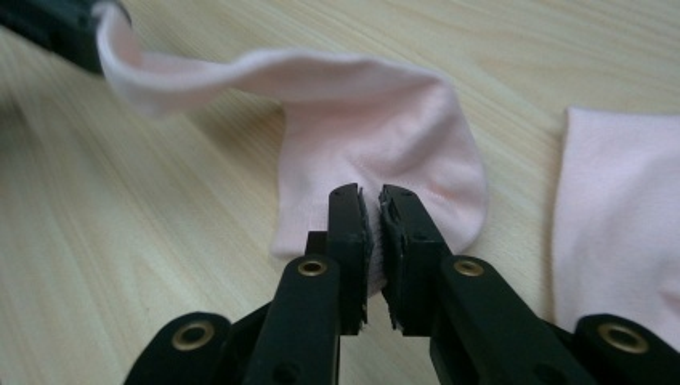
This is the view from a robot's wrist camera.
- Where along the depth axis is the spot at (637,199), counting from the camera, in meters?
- Roughly 0.117 meters.
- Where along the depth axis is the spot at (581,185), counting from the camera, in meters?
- Roughly 0.123 meters.
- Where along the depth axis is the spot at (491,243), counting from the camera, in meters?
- Roughly 0.122 meters.
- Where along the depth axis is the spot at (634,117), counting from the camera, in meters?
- Roughly 0.128 meters.
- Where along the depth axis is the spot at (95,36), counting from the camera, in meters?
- Roughly 0.093 meters.
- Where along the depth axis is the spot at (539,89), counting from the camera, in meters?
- Roughly 0.153 meters.
